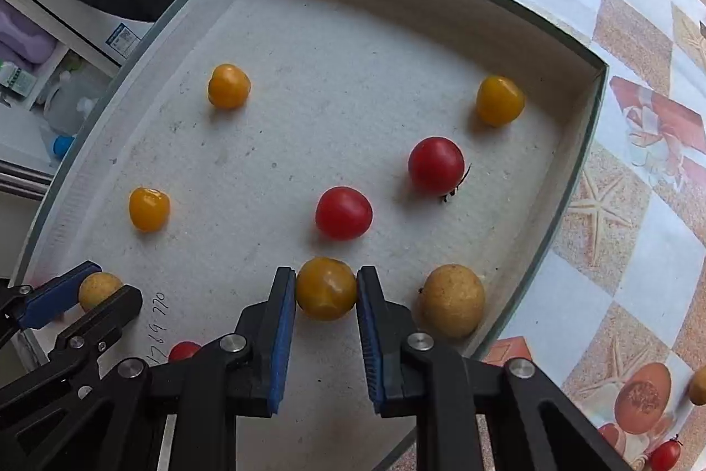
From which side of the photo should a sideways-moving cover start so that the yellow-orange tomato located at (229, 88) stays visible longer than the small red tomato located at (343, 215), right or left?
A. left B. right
B.
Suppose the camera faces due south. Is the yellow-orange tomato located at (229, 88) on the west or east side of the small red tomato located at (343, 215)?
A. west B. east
B.
